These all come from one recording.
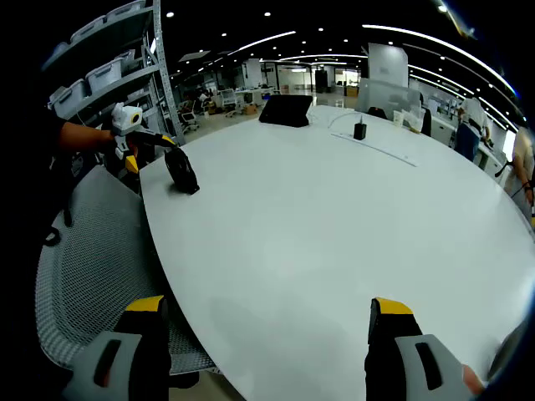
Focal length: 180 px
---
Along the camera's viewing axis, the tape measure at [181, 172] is 330 mm out.
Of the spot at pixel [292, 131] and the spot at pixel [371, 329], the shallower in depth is the spot at pixel [371, 329].
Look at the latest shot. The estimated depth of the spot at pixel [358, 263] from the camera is 189 mm.
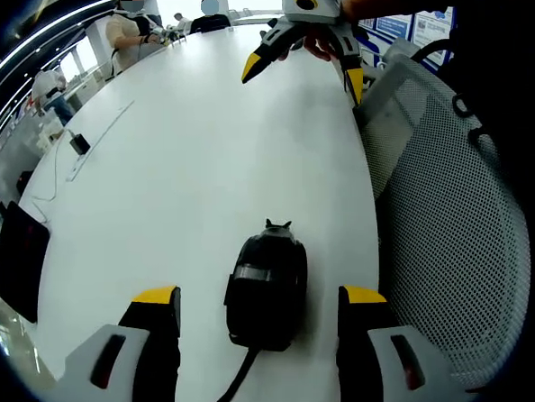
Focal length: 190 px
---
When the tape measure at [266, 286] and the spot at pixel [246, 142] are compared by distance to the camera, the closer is the tape measure at [266, 286].
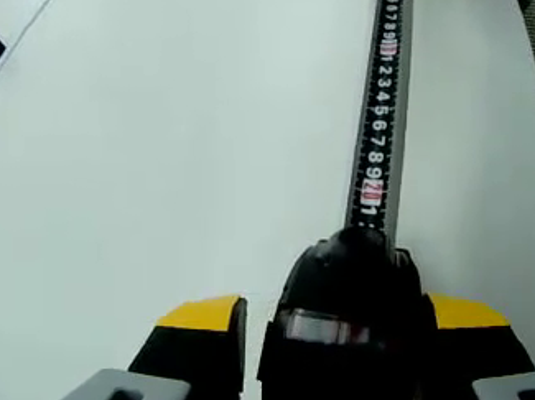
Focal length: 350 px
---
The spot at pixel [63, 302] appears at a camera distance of 211 mm.
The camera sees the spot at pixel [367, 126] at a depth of 196 mm.
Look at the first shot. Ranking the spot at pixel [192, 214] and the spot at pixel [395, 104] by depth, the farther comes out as the spot at pixel [395, 104].
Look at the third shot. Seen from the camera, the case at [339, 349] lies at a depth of 81 mm.
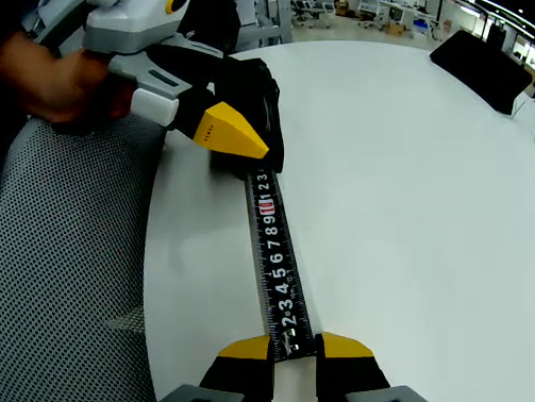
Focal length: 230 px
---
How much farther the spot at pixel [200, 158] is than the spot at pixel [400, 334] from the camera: 120 mm.
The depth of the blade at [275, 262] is 126 mm.
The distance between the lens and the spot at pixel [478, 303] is 97 mm.
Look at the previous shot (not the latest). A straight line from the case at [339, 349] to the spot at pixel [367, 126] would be 147 mm long.
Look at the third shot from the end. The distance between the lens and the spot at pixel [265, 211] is 221 mm.
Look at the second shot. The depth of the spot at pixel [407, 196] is 202 mm.
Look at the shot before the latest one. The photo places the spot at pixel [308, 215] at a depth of 196 mm.
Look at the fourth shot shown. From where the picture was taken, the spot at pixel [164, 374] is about 113 mm away.
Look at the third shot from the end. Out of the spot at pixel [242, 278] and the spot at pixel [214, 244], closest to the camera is the spot at pixel [242, 278].
